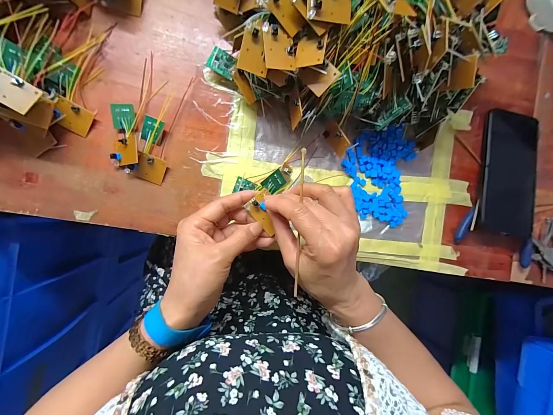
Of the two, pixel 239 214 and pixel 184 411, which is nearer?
pixel 184 411

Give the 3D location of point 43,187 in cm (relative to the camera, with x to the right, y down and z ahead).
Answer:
(-27.4, -2.4, 30.7)

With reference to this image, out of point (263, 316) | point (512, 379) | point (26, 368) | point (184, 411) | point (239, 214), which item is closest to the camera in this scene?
point (184, 411)

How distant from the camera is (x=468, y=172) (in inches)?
15.57

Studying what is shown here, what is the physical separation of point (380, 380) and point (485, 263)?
11.20 inches

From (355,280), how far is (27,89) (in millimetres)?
383

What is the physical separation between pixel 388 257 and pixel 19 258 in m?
0.511

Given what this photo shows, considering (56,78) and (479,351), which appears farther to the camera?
(479,351)

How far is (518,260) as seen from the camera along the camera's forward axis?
395 mm

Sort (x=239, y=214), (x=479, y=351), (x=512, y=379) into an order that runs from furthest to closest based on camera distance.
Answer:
1. (x=479, y=351)
2. (x=512, y=379)
3. (x=239, y=214)

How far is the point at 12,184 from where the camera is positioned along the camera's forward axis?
0.996ft

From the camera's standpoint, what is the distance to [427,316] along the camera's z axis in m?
0.954

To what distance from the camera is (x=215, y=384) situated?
0.195 meters

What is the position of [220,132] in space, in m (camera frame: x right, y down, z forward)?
(-0.072, -0.095, 0.336)

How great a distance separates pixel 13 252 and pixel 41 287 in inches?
3.54

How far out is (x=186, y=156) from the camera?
331 millimetres

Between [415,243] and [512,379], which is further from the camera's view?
[512,379]

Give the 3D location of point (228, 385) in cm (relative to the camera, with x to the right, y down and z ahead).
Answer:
(-3.5, 13.2, 19.5)

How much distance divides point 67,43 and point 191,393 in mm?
394

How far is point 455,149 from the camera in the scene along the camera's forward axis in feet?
1.265

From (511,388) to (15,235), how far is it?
1.114 m

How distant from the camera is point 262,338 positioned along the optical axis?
24.5cm

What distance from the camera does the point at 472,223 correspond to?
0.369m
